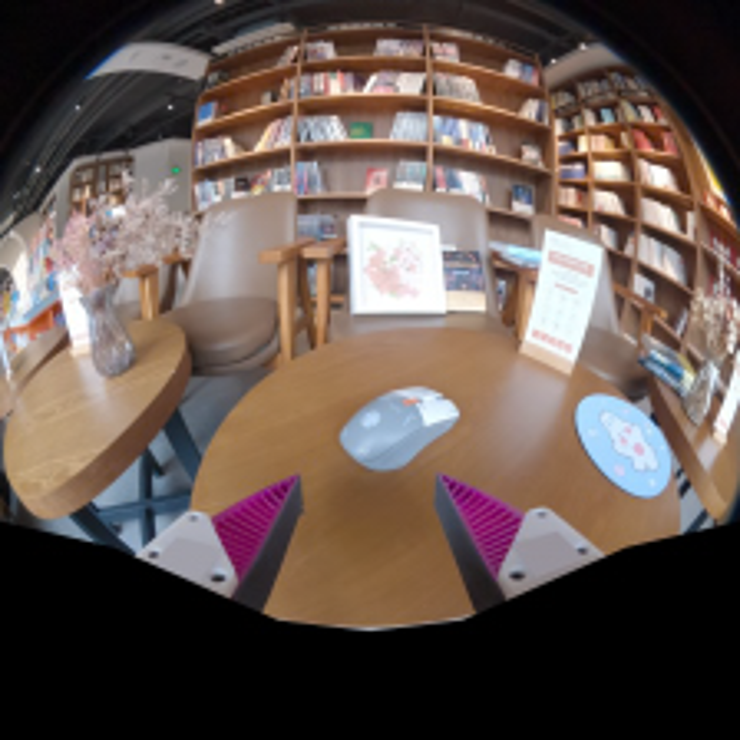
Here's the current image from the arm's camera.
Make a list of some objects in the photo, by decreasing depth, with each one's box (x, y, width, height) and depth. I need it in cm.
book: [363, 168, 27, 27], 169.3 cm
book: [512, 185, 23, 30], 152.2 cm
book: [347, 122, 26, 17], 146.3 cm
brown leather chair: [162, 192, 152, 185], 89.5 cm
brown leather chair: [304, 188, 205, 156], 89.4 cm
book: [443, 251, 43, 63], 86.8 cm
white framed picture: [347, 215, 99, 99], 80.1 cm
white sign stand: [519, 231, 92, 142], 35.1 cm
gray computer mouse: [340, 387, 119, 82], 24.9 cm

